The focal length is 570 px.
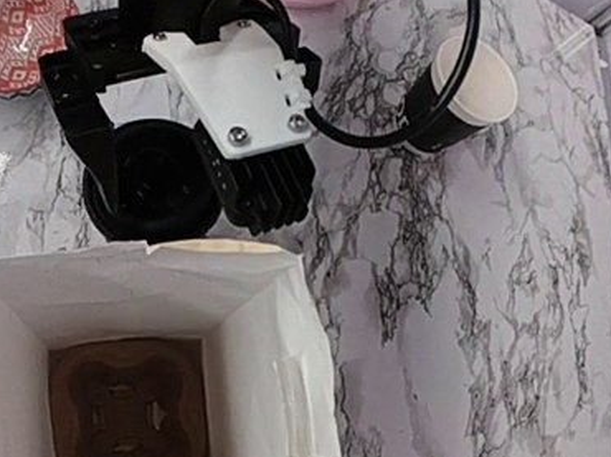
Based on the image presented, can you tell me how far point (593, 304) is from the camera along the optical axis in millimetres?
596

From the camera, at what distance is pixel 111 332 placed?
1.127 feet

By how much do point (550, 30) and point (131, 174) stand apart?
2.117ft

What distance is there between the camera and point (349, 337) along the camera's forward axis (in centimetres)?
48.0

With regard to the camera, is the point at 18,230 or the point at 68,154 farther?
the point at 68,154

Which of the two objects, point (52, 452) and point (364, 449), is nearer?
point (52, 452)

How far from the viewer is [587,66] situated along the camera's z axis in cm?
73.3

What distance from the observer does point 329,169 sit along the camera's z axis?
20.57 inches

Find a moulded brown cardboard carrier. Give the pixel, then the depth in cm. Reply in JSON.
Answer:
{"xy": [129, 395], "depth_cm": 39.1}

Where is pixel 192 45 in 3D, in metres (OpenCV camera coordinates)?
(-0.047, -0.076, 0.225)

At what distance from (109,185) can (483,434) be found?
1.345 ft

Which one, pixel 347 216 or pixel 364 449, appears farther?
pixel 347 216

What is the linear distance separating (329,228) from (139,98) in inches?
8.04

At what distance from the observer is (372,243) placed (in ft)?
1.69

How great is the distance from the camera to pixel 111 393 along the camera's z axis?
38.6cm

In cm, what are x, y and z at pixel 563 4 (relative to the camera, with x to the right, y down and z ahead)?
(41.9, -37.3, 82.0)

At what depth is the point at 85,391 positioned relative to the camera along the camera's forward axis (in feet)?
1.22

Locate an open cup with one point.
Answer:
[476, 88]

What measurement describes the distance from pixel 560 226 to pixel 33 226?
54.4 centimetres
